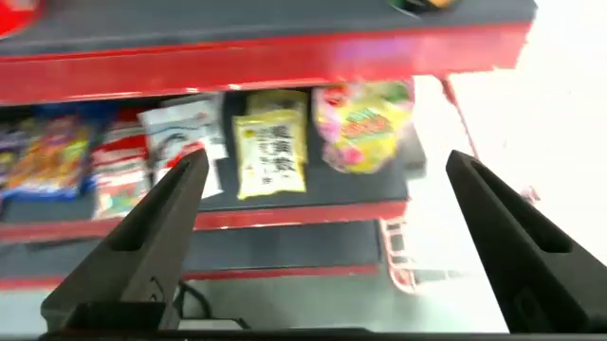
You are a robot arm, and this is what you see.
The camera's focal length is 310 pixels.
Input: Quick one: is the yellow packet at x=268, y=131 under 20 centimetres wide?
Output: Yes
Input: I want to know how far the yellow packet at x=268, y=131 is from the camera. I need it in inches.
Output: 26.1
